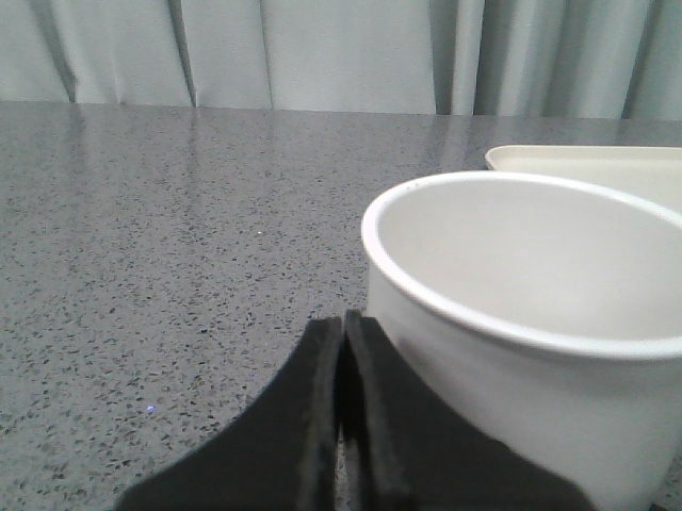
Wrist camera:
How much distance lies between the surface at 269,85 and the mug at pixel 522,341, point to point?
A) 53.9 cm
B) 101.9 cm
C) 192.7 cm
A)
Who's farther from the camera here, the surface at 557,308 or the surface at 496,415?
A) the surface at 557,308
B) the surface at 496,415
A)
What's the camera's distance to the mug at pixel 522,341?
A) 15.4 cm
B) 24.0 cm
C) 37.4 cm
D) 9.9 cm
D)
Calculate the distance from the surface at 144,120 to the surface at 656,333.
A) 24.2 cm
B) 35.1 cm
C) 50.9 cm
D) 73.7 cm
C)
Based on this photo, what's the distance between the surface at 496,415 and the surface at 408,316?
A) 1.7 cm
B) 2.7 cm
B)
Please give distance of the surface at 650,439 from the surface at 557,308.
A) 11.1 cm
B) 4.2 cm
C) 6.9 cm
C)
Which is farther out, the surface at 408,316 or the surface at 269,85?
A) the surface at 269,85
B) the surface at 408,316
A)
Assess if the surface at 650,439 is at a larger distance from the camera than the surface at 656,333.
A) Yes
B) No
B)
